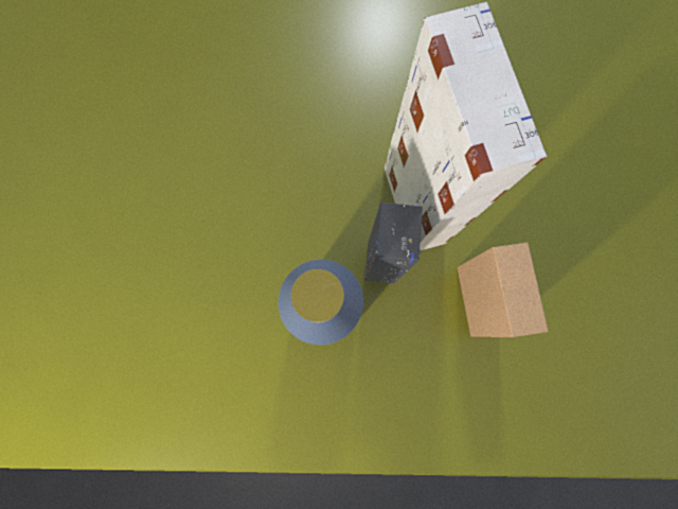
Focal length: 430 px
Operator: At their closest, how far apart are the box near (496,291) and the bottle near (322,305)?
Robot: 3.8 in
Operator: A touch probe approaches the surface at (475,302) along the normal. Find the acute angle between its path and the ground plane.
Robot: 0°
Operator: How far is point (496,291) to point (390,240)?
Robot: 3.8 in
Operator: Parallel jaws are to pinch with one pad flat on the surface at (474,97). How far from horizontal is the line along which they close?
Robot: 90°
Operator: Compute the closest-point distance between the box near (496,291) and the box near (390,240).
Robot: 2.2 in
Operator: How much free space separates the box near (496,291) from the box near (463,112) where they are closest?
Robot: 1.0 in
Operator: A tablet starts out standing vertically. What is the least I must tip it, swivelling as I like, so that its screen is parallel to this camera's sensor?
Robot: 80°
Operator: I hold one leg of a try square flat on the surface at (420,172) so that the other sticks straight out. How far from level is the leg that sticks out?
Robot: 0°
